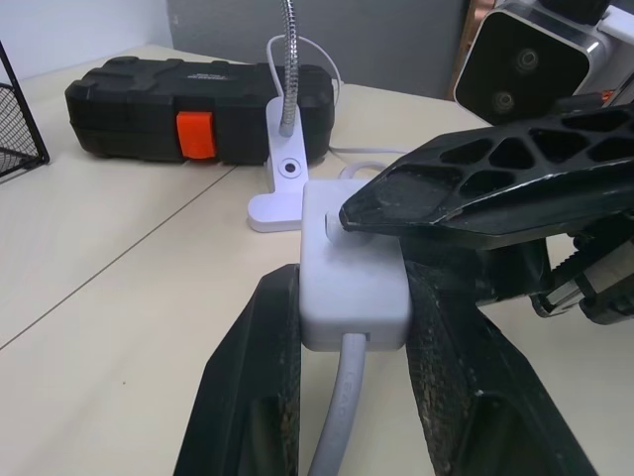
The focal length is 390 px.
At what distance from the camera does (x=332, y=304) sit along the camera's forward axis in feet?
0.265

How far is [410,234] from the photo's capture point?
85 mm

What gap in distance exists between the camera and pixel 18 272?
0.853 ft

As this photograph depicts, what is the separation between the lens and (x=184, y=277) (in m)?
0.262

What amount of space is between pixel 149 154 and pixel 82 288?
16.4 cm

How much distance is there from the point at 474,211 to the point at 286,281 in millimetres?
40

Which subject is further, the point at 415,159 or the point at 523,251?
the point at 523,251

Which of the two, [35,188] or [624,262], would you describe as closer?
[624,262]

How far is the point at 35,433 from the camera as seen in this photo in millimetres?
179

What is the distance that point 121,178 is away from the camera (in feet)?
1.163

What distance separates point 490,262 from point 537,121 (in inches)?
1.82

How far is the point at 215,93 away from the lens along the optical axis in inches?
13.73

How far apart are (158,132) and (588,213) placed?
0.358 meters

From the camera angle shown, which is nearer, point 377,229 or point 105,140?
point 377,229

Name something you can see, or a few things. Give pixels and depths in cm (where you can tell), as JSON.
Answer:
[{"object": "cord", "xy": [338, 416]}, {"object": "switch", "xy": [352, 273], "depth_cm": 8.5}]

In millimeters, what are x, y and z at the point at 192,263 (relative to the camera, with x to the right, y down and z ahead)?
(-87, 16, 272)

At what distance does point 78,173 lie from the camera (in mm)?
359

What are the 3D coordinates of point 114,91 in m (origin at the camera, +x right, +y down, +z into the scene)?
(-0.180, -0.132, 0.343)
